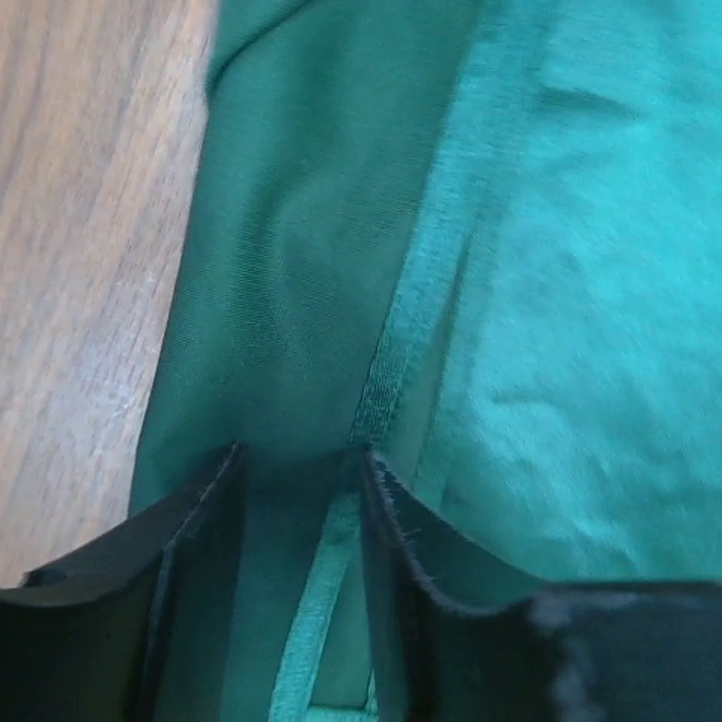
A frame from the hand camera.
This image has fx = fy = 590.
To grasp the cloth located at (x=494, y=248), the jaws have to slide right.
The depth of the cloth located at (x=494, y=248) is 6 in.
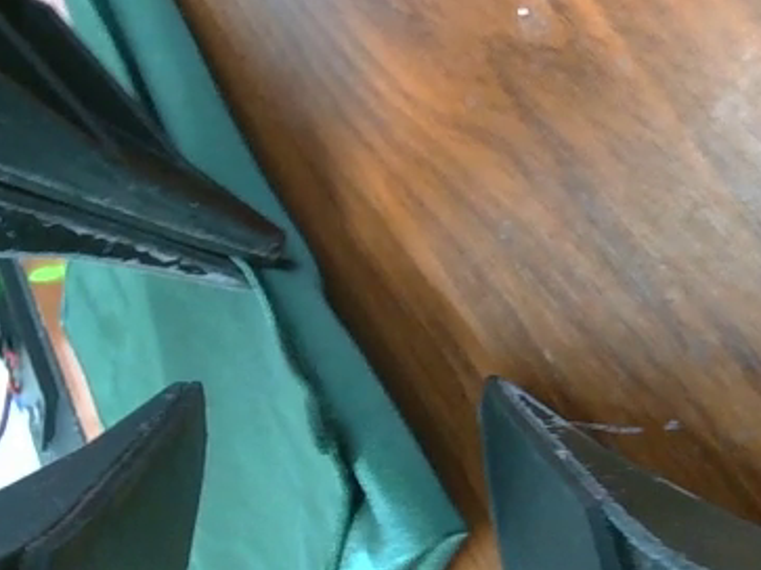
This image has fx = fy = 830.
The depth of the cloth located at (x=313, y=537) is 8 in.
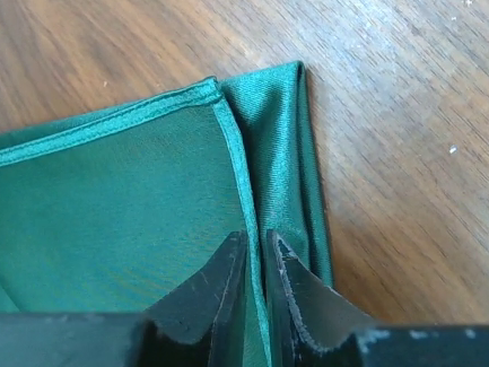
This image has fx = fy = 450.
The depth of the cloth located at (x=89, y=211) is 8 in.
